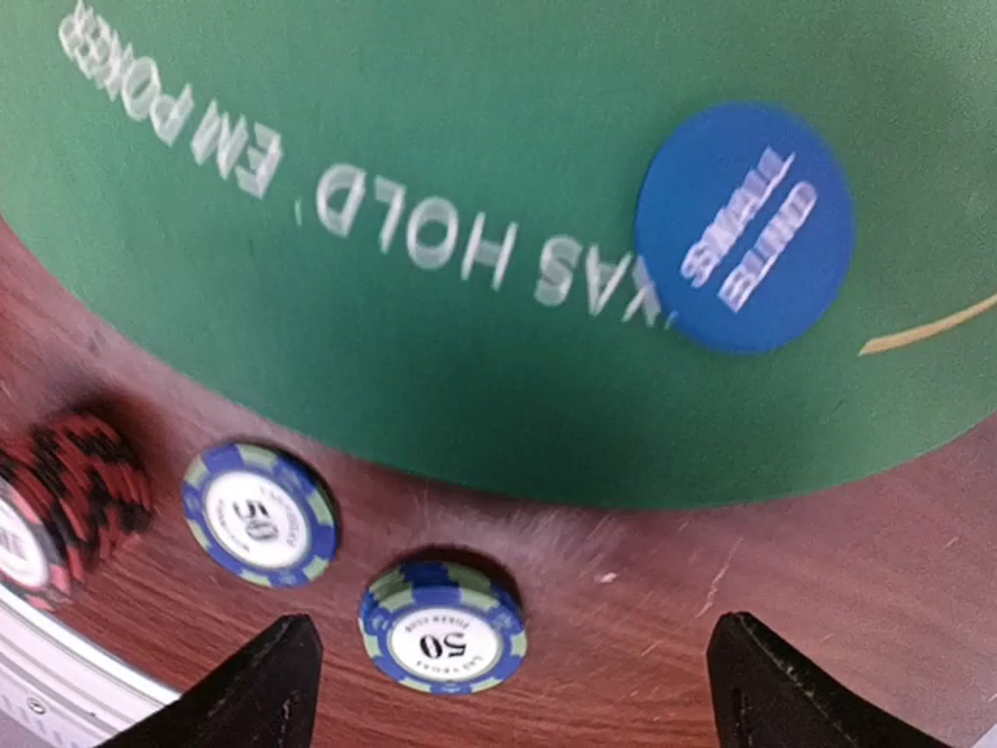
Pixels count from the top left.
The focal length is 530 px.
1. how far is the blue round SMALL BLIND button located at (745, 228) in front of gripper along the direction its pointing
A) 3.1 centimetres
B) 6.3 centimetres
A
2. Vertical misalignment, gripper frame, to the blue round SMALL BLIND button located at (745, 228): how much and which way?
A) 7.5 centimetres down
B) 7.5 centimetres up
B
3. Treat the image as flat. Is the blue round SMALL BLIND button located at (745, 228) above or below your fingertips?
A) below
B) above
B
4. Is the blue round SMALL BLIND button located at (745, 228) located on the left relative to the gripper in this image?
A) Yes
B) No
B
